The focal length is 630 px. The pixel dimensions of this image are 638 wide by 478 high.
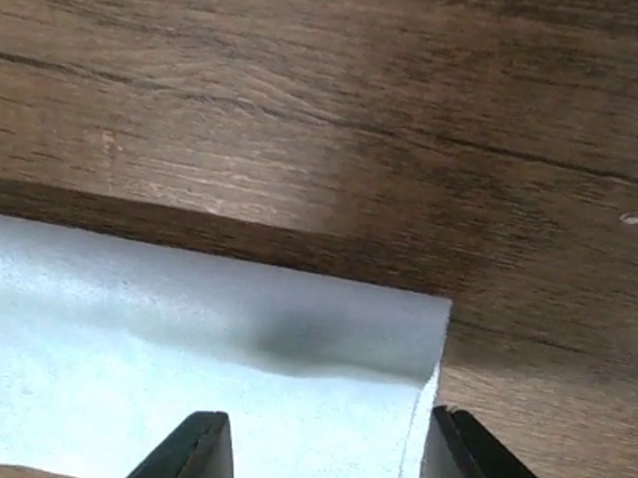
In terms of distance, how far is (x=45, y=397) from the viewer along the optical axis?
0.132 meters

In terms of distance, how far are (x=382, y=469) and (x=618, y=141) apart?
73 mm

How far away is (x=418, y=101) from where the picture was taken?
92mm

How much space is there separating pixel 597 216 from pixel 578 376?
0.097ft

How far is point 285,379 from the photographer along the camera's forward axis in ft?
0.372

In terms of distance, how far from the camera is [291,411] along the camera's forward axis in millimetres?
119

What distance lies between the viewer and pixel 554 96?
87mm

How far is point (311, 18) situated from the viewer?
0.090 meters

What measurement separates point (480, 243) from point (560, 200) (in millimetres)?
14

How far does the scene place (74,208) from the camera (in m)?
0.112

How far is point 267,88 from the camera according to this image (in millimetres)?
95

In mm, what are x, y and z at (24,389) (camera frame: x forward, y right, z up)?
(132, -62, -32)

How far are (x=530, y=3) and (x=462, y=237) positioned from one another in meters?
0.036

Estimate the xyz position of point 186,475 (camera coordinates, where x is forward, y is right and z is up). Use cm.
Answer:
(7.1, -1.5, -2.7)

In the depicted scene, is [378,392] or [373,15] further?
[378,392]

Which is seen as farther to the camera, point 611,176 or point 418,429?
point 418,429

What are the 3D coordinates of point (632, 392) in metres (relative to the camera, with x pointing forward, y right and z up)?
(0.106, 0.053, -0.026)

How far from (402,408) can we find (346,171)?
45 mm

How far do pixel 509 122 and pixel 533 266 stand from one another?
0.024 m

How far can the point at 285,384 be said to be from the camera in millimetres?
115

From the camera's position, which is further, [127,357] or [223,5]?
[127,357]
